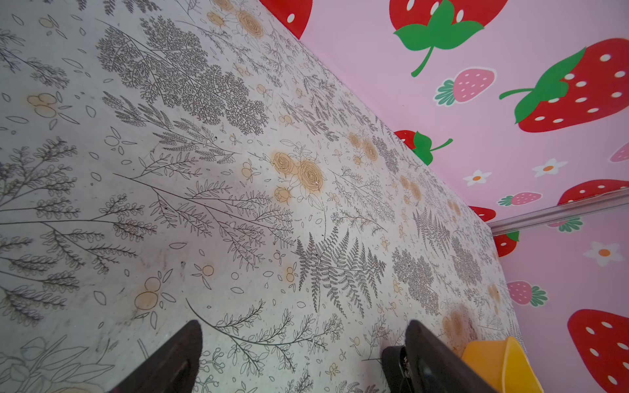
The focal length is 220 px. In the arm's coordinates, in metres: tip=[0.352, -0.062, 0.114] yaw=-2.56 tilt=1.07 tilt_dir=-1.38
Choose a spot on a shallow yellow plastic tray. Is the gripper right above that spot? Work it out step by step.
Shallow yellow plastic tray: at (496, 359)
Going straight down, the gripper lands at: (224, 331)
Gap right in the image: about 0.381 m
Gap up in the image: about -0.039 m
Image right, in the arm's axes = (cos(yaw), sin(yaw)) = (cos(-2.56), sin(-2.56)) = (-0.836, -0.549)
Image up, in the arm's axes = (-sin(yaw), cos(yaw)) = (0.549, -0.836)
Move = gap right * image right + gap up * image up = 0.381 * (-0.836, -0.549) + (-0.039) * (0.549, -0.836) = (-0.340, -0.177) m
Goal = tip + move = (0.352, -0.062) + (-0.340, -0.177) = (0.012, -0.239) m
Length of the move = sqrt((-0.340)^2 + (-0.177)^2) = 0.383 m
Lined up (within 0.02 m)? 0.383 >= 0.02, so no
